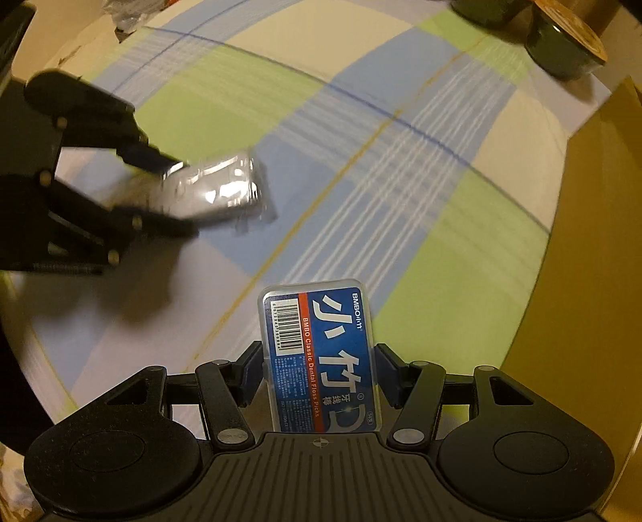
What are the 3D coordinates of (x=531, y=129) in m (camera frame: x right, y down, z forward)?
(0.233, -0.152, 0.226)

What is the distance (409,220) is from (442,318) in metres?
0.07

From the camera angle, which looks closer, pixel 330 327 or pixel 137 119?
pixel 330 327

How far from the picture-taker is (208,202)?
0.18m

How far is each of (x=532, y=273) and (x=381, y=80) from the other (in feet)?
0.70

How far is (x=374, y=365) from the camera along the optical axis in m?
0.12

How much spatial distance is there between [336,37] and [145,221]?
0.27 m

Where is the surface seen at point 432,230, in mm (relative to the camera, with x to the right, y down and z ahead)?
(84, -28, 197)

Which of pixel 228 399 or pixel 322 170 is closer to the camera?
pixel 228 399

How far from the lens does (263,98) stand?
216mm

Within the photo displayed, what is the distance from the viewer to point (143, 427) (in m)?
0.05

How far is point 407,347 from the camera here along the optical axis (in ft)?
0.59

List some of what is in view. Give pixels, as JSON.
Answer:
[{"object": "clear dental floss pick box", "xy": [319, 353]}, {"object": "cardboard box wall", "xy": [594, 261]}]

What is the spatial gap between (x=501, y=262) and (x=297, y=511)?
0.22m

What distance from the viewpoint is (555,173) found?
21.8 cm

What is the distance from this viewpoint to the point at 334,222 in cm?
19.6

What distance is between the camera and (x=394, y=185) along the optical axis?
7.98 inches

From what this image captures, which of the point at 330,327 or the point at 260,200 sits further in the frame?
the point at 260,200
